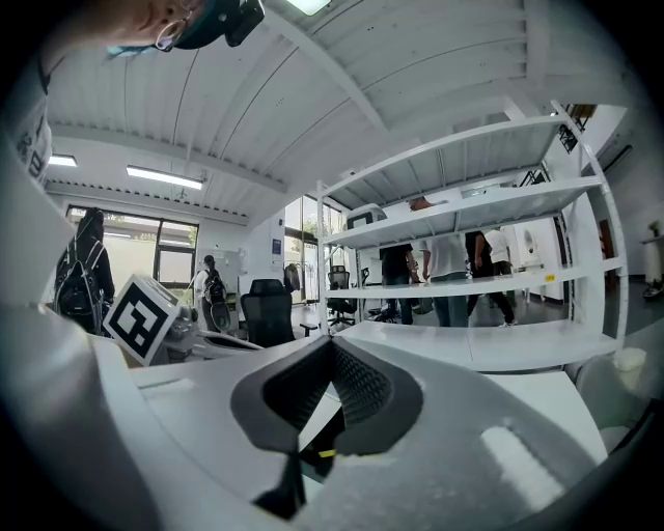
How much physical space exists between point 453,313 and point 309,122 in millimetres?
2446

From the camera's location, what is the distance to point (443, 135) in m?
1.236

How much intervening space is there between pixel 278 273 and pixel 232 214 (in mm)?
2083

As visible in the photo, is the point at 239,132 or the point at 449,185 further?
the point at 239,132

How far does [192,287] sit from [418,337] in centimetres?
435.2

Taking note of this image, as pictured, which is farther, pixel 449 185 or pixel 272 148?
pixel 272 148

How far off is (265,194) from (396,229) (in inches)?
112.20

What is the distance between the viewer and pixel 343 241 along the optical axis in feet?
3.963

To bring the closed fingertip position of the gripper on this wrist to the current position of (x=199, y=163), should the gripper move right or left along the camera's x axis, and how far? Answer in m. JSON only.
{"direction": "left", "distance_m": 1.792}

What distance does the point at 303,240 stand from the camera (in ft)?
17.559

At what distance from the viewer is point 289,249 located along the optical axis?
4957 mm

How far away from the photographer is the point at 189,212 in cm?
280.7

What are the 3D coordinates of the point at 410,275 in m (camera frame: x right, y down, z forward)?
(0.993, 0.175, 1.826)

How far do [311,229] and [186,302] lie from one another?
14.493 feet

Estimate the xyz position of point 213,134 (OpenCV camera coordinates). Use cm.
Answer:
(-143.5, -156.0, 133.7)

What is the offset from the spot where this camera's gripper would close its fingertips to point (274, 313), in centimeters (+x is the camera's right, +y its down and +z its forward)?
(-53.1, 45.4, 132.3)

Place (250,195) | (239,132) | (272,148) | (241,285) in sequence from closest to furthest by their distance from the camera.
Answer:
1. (239,132)
2. (272,148)
3. (250,195)
4. (241,285)

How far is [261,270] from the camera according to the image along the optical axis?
4176mm

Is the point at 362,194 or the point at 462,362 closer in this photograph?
the point at 462,362

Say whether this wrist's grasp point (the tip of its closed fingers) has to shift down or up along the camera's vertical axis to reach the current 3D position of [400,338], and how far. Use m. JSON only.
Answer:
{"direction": "down", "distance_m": 0.500}

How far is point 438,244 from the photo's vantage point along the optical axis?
50.15 inches

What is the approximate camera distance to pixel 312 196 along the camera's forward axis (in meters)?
5.537

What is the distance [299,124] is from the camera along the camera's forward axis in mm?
1466

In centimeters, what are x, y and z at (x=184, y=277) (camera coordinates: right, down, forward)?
(-351.1, 38.9, 296.7)

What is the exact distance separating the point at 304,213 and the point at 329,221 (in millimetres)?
1229

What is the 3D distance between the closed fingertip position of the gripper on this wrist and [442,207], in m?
0.883

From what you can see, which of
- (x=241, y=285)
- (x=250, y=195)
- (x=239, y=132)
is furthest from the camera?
(x=241, y=285)
